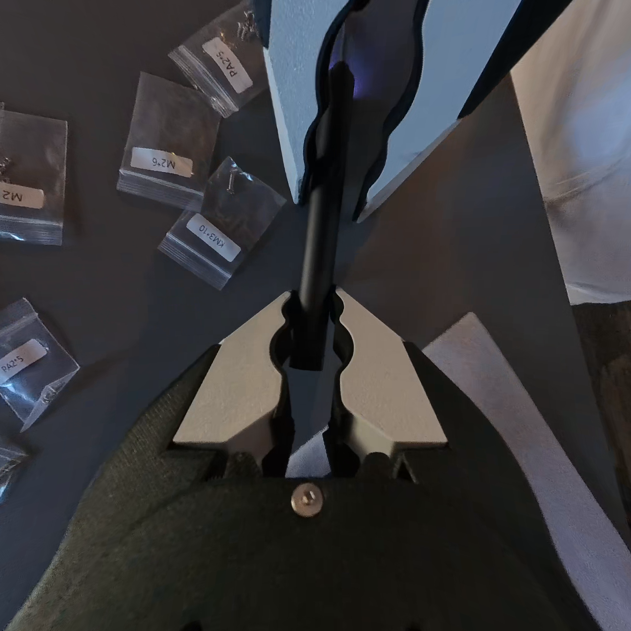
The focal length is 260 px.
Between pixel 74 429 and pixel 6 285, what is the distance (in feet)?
0.270

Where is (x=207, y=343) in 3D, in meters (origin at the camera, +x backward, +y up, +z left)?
(-0.150, -0.016, 0.061)

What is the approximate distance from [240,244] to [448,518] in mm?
143

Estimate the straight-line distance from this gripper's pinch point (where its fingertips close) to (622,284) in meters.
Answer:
0.261

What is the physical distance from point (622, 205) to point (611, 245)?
0.033 meters

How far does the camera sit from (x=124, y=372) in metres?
0.145

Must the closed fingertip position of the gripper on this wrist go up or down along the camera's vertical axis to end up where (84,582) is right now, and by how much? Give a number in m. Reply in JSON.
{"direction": "down", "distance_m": 0.056}

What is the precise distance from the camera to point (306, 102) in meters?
0.102

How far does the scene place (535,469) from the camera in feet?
0.608

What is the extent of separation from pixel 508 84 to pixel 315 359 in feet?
0.669

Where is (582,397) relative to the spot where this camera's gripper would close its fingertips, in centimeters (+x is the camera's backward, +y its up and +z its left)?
(-3.6, -7.3, -19.1)

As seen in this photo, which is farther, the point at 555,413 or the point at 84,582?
the point at 555,413

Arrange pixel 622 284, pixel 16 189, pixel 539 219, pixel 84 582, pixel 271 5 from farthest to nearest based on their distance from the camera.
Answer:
pixel 622 284, pixel 539 219, pixel 16 189, pixel 271 5, pixel 84 582

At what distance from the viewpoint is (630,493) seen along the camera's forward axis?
4.858 ft

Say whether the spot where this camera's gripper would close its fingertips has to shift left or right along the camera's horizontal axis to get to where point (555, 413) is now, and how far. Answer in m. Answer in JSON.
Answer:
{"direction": "right", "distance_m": 0.170}

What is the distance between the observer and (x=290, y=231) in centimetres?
15.1

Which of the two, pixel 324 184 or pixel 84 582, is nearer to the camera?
pixel 84 582

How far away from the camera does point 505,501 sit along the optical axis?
0.053 m

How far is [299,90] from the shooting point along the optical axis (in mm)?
100

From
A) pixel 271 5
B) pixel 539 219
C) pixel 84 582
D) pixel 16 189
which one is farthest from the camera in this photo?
pixel 539 219

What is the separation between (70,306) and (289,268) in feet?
0.383

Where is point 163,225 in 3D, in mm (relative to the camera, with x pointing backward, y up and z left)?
(-142, 48, 81)

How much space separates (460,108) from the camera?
0.095m

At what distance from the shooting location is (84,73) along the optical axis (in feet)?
0.428

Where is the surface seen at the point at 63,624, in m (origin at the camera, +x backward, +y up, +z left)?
(-0.038, -0.044, 0.036)

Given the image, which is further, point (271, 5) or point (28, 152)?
point (28, 152)

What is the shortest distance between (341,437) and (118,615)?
53 millimetres
